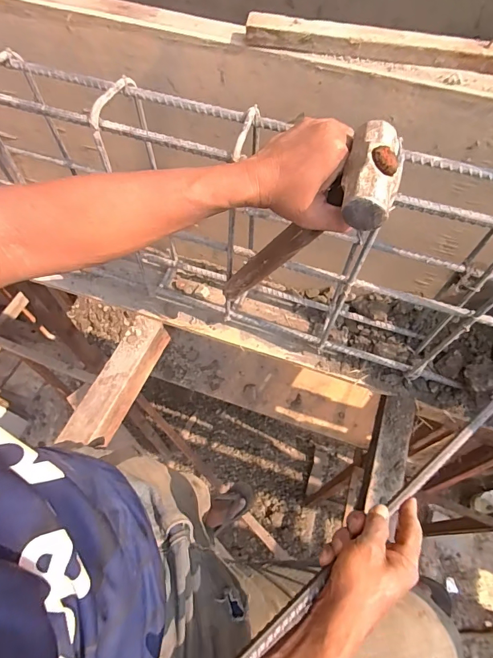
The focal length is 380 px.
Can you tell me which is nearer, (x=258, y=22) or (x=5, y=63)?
(x=258, y=22)

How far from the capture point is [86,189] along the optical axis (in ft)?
1.12

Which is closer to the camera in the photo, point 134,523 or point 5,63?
point 134,523

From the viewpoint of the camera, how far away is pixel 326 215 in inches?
13.55

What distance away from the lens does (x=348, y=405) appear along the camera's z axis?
1.68m

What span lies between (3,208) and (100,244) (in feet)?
0.25

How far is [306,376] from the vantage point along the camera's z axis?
1773 millimetres

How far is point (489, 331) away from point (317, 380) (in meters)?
1.18

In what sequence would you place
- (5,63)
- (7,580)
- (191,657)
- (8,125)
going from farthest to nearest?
1. (8,125)
2. (5,63)
3. (191,657)
4. (7,580)

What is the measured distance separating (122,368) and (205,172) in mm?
434

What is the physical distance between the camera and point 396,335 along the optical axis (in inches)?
26.03

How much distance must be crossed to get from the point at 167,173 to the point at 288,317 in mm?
414

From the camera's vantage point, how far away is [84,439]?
0.63 metres

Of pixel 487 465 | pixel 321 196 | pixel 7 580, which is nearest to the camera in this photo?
pixel 7 580

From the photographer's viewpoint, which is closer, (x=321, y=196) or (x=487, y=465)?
(x=321, y=196)

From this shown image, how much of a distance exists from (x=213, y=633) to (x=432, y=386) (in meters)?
0.46

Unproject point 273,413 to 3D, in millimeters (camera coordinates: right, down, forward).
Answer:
(129, 372, 1728)

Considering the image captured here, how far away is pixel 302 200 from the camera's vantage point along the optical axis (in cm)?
34.3

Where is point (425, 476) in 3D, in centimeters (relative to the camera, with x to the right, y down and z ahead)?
(21.1, 17.1, 44.7)

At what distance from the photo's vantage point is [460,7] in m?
0.74

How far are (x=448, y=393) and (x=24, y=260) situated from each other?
615mm

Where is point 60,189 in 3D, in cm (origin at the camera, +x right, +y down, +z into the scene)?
(-15.8, -12.0, 33.4)

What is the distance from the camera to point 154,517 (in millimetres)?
497
